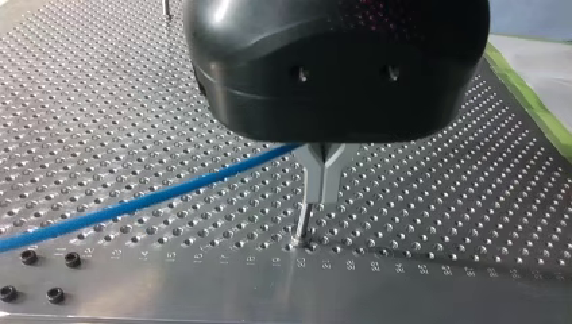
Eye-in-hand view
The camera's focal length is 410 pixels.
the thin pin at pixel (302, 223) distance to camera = 33 centimetres
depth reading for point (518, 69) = 71 centimetres
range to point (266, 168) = 41 centimetres
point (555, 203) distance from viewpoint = 42 centimetres
